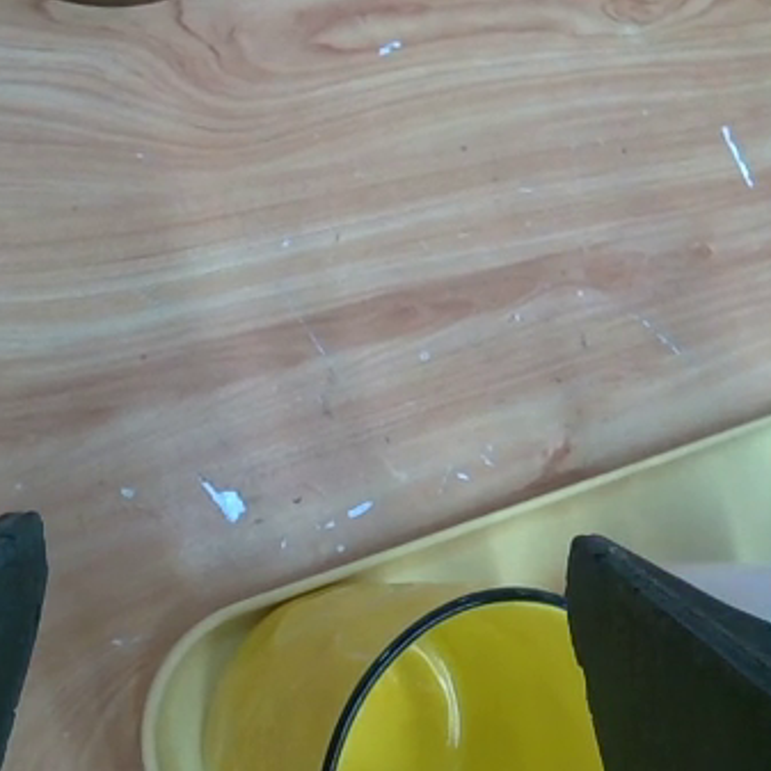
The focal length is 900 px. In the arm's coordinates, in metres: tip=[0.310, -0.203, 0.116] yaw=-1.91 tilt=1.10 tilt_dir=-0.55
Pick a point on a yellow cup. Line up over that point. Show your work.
Yellow cup: pixel (401, 749)
Spot straight below the gripper: (161, 567)
Offset right in the picture ≈ 0.068 m
Offset up in the picture ≈ -0.049 m
Picture right, in the arm's axes = (cos(yaw), sin(yaw)) = (cos(-1.91), sin(-1.91)) = (-0.333, -0.943)
Picture up, in the arm's axes = (-sin(yaw), cos(yaw)) = (0.943, -0.333)
Move = offset right × picture right + offset up × picture up = 0.068 × (-0.333, -0.943) + (-0.049) × (0.943, -0.333) = (-0.069, -0.048) m
Target = tip + move = (0.310, -0.203) + (-0.069, -0.048) = (0.241, -0.251) m
Length of the move = √((-0.069)² + (-0.048)²) = 0.084 m
Lined up to begin with (within 0.02 m)? 0.084 ≥ 0.02, so no
